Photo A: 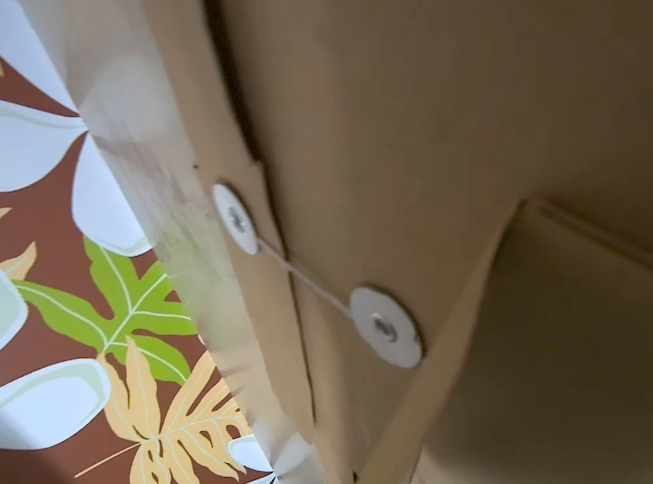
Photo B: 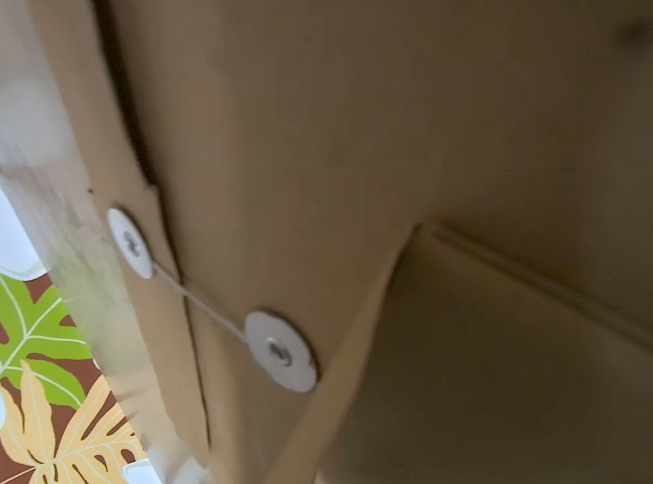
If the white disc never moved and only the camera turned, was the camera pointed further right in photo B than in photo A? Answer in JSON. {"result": "yes"}
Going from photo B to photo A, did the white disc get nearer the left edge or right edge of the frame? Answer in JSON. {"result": "right edge"}
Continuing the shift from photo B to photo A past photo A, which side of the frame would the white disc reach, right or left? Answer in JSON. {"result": "right"}
